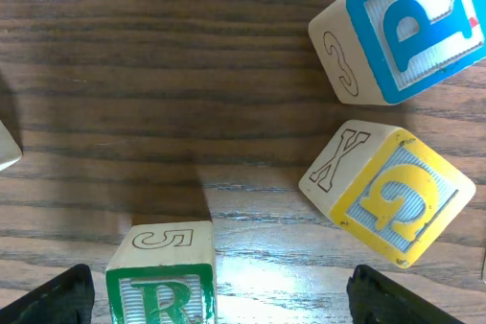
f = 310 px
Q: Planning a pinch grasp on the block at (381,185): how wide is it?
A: 0.029 meters.
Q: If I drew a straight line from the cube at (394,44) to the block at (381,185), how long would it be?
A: 0.035 meters.
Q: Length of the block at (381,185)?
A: 0.041 meters.
